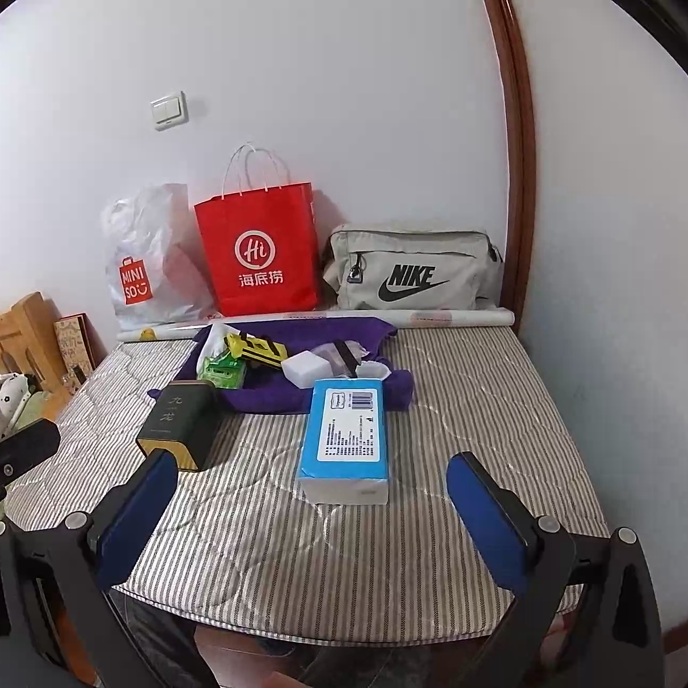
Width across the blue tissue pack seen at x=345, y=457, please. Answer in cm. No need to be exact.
Around 9 centimetres
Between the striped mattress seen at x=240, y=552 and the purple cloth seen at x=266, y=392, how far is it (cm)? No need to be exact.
Around 22 centimetres
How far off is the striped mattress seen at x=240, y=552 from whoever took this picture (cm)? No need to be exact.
Around 30 centimetres
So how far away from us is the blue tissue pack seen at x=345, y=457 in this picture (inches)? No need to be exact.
Around 13 inches
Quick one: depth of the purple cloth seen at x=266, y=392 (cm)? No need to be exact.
Around 46 centimetres
